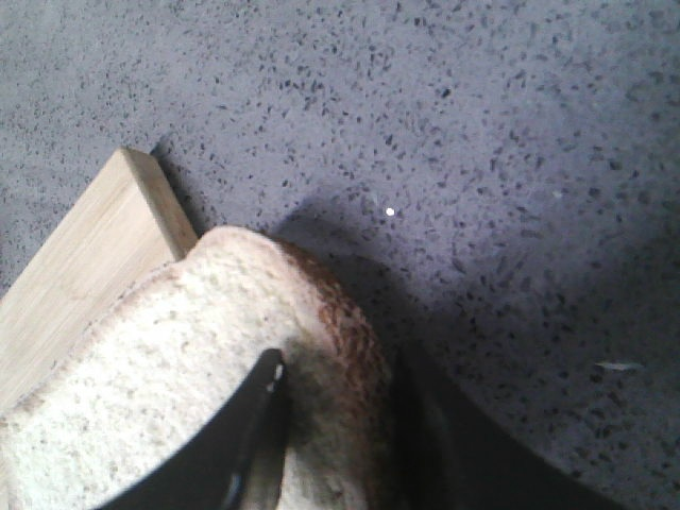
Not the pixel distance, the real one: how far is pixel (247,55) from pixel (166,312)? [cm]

around 10.5 cm

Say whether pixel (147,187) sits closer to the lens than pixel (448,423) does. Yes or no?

no

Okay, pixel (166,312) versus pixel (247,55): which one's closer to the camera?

pixel (166,312)

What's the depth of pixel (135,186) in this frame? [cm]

around 19.3 cm

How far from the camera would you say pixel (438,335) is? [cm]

around 13.8 cm

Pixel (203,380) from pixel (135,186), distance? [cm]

around 9.0 cm

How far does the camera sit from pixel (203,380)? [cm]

around 13.5 cm

